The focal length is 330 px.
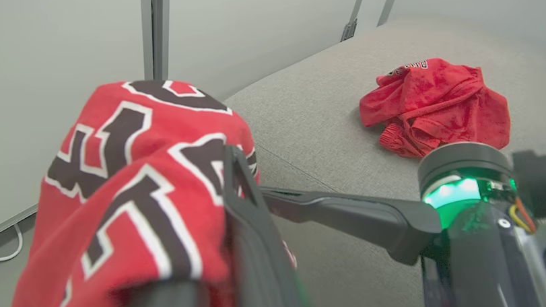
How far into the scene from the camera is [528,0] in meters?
1.134

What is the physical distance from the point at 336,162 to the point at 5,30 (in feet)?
1.719

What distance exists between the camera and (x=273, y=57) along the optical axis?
3.749 ft

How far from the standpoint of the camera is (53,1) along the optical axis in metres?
0.465

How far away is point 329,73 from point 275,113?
18.8 cm

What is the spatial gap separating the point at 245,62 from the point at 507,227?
0.953 metres

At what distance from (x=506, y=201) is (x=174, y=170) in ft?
0.460

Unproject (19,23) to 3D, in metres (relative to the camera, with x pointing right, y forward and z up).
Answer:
(-0.386, 0.438, 0.200)

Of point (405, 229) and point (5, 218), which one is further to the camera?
point (5, 218)

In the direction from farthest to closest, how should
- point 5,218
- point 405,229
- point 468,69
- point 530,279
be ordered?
point 5,218 > point 468,69 > point 405,229 > point 530,279

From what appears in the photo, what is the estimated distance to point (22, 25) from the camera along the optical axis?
0.443m

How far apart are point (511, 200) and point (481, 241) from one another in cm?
3.3

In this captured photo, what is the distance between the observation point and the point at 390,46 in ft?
2.663

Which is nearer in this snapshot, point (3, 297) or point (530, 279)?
point (530, 279)

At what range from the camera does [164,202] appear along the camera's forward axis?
7.2 centimetres

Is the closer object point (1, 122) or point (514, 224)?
point (514, 224)

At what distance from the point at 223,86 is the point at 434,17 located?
0.844 m

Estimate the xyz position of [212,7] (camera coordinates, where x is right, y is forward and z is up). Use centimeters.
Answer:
(-14.6, 77.6, 36.1)

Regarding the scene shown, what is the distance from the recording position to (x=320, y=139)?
0.491 metres

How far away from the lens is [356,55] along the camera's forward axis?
755mm

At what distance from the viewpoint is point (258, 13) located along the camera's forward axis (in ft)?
3.071

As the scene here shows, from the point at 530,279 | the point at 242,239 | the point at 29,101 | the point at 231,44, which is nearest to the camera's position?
the point at 242,239

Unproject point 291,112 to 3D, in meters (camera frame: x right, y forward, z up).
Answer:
(0.030, 0.535, 0.066)
